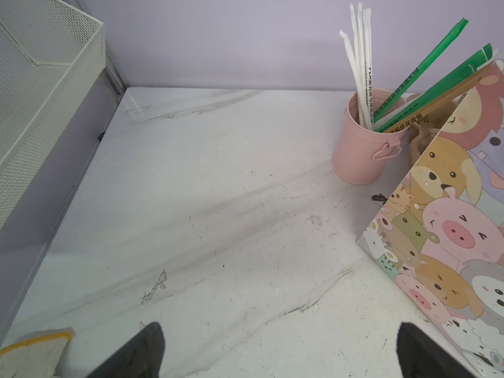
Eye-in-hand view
The left-right offset of the cartoon-printed paper bag near (x=493, y=235) with respect to the end effector is 162 millimeters right.
To center on the pink mug near (x=364, y=150), the arm must translate right.
Measured along the approach axis, the fingertips are short of the pink mug near (x=364, y=150) by 284 millimeters.
